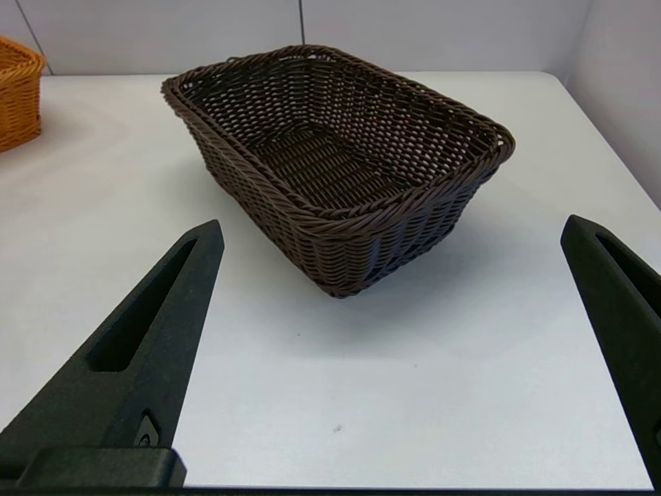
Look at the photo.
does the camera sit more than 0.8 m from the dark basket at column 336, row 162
nope
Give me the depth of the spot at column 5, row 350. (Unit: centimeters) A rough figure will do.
31 cm
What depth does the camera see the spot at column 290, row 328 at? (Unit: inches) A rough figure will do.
12 in
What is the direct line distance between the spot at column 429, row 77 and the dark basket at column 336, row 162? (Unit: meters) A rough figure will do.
0.27 m
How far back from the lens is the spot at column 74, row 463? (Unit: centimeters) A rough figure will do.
6 cm
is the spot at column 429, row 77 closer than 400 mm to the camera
nope
